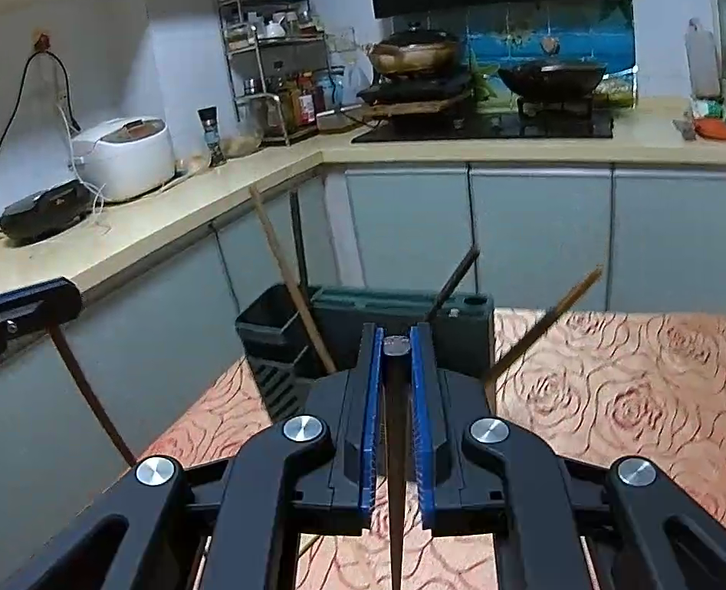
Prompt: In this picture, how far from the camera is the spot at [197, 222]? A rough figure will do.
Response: I'd say 96 centimeters.

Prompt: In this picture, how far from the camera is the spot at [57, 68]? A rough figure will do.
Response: I'd say 112 centimeters.

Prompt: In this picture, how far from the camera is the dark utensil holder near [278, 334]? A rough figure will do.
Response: I'd say 38 centimeters.

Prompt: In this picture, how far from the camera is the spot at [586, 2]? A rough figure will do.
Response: I'd say 119 centimeters.

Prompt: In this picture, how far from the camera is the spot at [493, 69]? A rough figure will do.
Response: I'd say 147 centimeters.

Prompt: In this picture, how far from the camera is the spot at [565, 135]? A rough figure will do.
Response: I'd say 105 centimeters.

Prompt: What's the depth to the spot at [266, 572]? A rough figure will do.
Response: 6 centimeters.

